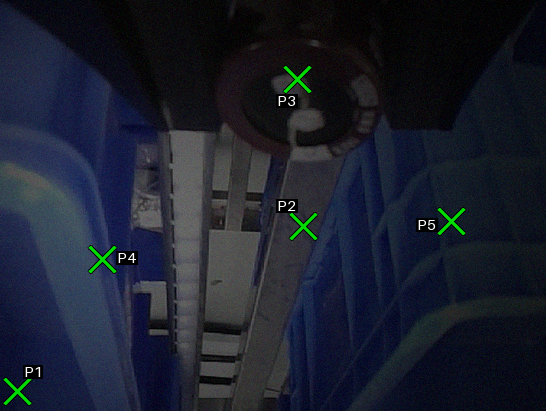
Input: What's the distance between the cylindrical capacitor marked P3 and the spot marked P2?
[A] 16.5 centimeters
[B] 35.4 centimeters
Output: [B] 35.4 centimeters
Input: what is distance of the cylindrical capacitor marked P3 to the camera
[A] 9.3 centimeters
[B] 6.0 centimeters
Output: [A] 9.3 centimeters
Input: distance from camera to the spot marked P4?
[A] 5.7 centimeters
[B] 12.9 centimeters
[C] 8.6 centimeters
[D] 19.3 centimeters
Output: [D] 19.3 centimeters
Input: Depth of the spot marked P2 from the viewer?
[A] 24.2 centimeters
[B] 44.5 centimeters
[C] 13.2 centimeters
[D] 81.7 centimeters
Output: [B] 44.5 centimeters
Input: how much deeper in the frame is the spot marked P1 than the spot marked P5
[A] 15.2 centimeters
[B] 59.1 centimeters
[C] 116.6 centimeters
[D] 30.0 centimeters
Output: [D] 30.0 centimeters
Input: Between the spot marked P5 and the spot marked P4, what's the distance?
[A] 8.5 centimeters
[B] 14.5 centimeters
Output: [B] 14.5 centimeters
